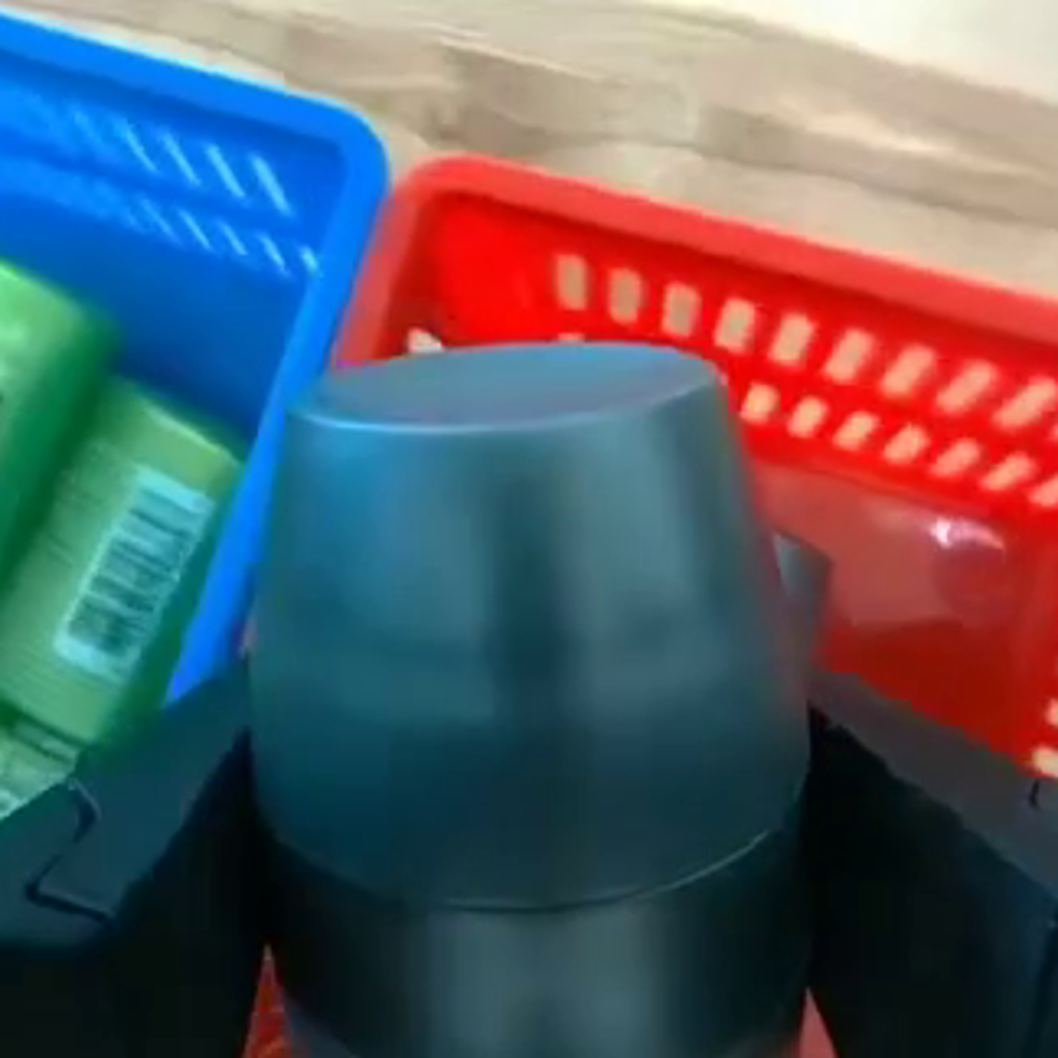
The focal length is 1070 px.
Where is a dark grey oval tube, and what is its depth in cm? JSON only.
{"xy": [530, 654], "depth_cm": 6.5}
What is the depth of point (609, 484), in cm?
6.6
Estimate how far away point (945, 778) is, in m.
0.07
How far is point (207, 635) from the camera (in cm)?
12.6
